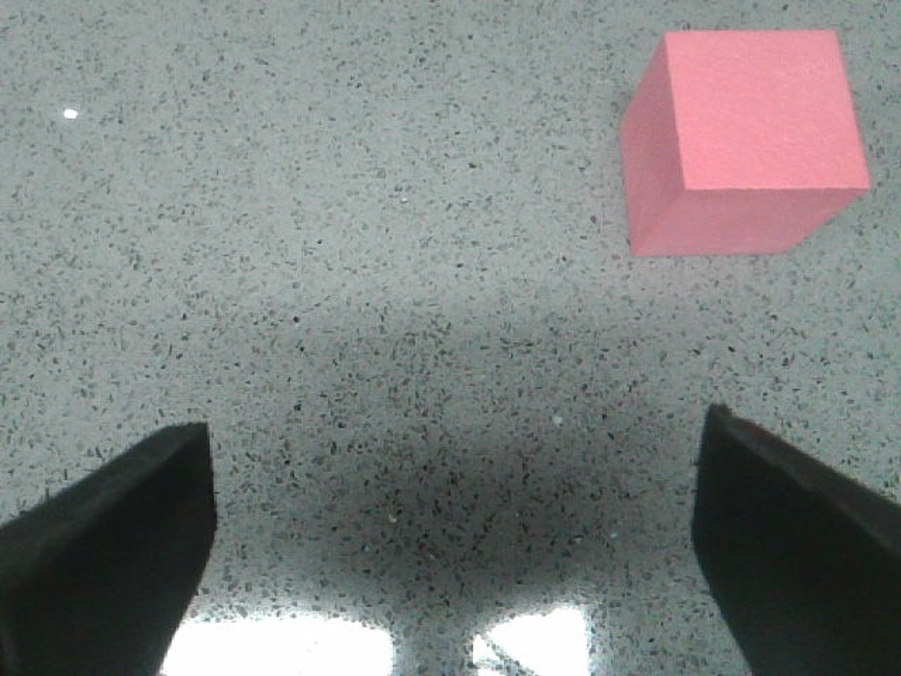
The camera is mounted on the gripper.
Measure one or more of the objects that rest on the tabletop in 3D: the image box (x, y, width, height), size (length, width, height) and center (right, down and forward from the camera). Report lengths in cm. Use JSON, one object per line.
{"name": "pink cube", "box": [621, 30, 249, 225], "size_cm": [6.1, 6.0, 5.7], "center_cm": [9.9, -6.5, 24.8]}

